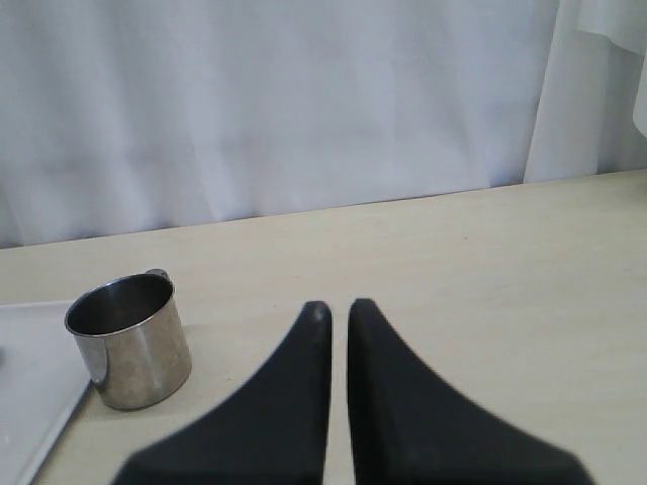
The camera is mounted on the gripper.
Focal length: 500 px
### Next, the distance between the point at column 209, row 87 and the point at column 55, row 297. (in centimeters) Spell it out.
Thirty-one centimetres

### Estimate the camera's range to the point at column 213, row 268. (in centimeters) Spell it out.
Sixty centimetres

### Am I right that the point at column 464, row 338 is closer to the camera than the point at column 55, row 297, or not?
Yep

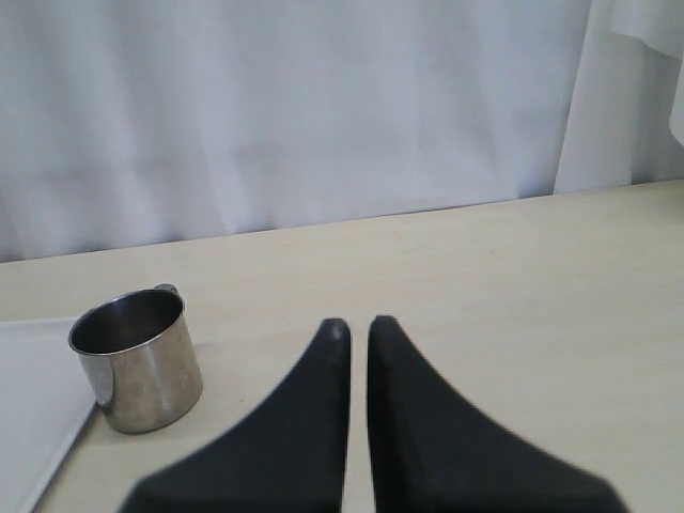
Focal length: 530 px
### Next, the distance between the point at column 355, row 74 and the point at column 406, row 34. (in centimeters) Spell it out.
Seven centimetres

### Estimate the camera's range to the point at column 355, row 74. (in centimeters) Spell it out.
Sixty-three centimetres

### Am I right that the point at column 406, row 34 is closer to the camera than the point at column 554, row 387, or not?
Nope

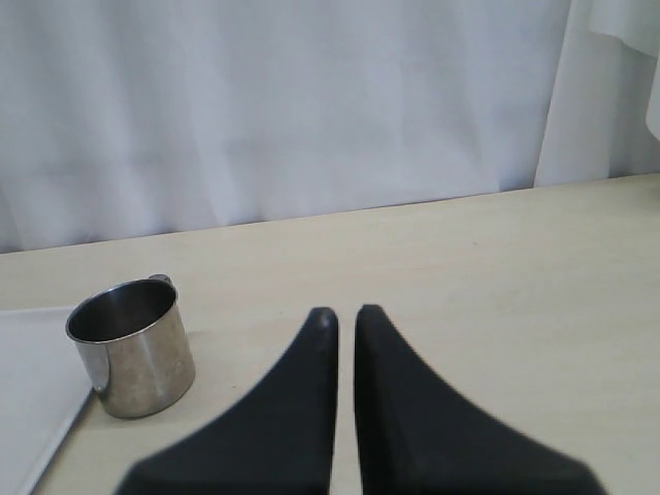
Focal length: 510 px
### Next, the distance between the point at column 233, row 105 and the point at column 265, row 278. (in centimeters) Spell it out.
Twenty-three centimetres

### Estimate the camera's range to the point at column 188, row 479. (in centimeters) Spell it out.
Five centimetres

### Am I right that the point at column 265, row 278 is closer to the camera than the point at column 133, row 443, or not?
Nope

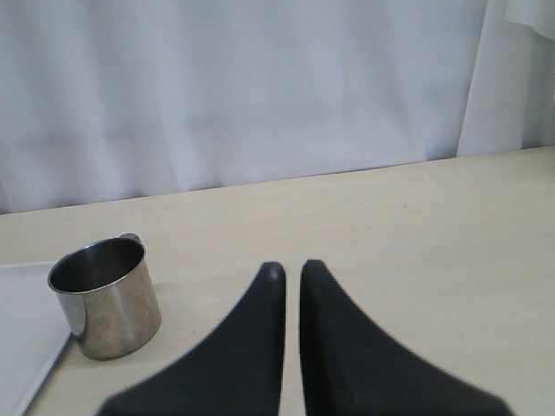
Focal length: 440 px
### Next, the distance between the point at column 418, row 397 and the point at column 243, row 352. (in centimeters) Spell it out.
Three centimetres

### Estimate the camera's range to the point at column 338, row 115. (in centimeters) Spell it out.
Sixty-eight centimetres

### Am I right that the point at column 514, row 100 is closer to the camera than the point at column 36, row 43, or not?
Nope

